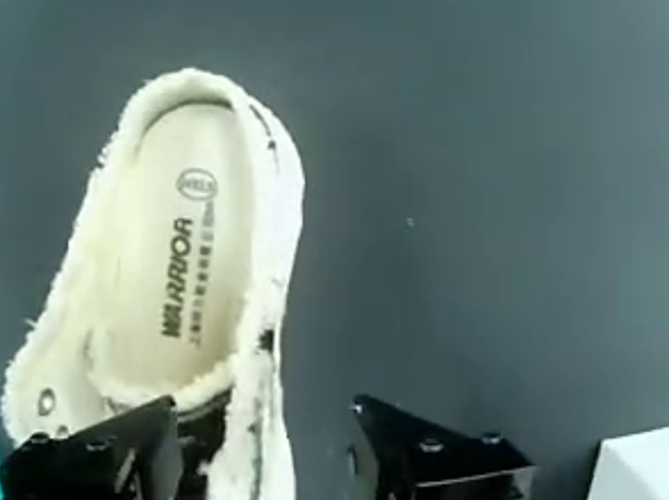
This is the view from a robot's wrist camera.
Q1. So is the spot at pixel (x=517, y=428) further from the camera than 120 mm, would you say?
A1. yes

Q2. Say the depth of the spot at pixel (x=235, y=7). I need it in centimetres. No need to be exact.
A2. approximately 20 cm

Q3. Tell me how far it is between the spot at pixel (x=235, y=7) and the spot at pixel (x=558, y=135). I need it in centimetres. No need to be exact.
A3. approximately 16 cm

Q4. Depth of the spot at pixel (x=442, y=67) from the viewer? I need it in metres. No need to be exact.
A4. approximately 0.20 m

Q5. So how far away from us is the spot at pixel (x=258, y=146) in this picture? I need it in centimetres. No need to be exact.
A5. approximately 16 cm

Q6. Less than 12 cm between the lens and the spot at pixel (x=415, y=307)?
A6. no

